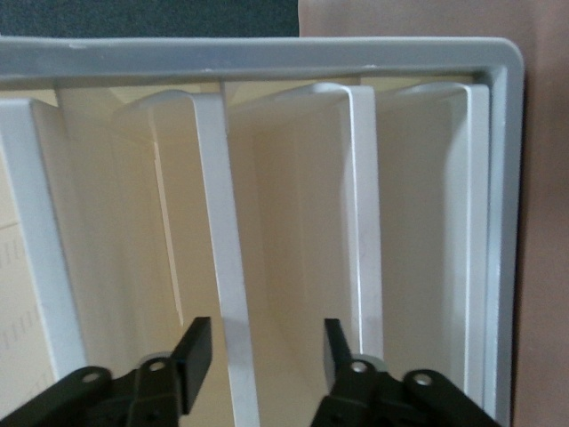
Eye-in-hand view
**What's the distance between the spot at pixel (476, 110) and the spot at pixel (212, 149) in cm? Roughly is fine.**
14

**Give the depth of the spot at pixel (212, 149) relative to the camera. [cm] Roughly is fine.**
14

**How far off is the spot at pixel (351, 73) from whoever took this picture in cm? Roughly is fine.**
15

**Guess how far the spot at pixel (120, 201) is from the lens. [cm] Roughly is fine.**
21

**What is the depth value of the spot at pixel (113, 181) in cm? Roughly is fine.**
20

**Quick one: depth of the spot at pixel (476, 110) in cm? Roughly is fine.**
17

